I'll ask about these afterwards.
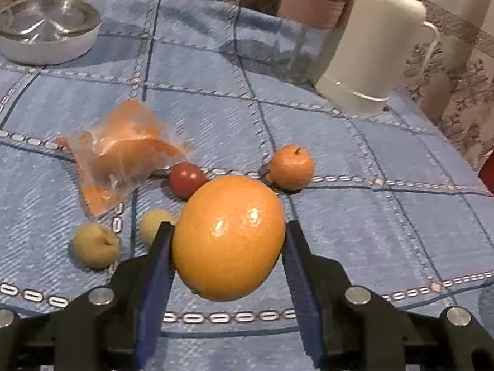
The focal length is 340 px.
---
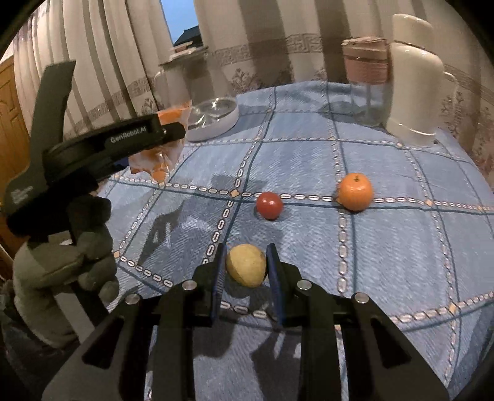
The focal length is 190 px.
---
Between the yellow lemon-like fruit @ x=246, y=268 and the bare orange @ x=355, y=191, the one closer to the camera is the yellow lemon-like fruit.
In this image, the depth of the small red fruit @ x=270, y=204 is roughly seven inches.
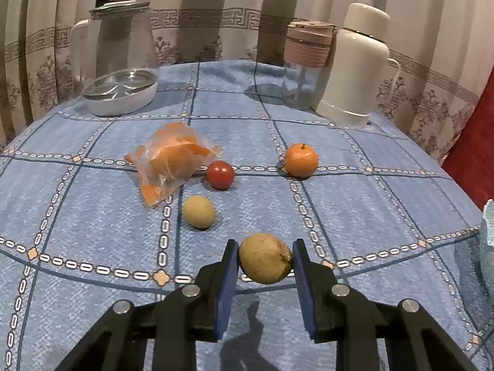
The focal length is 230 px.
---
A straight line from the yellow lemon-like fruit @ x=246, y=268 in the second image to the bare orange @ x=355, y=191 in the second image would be five inches long.
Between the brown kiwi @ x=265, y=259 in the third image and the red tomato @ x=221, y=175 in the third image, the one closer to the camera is the brown kiwi.
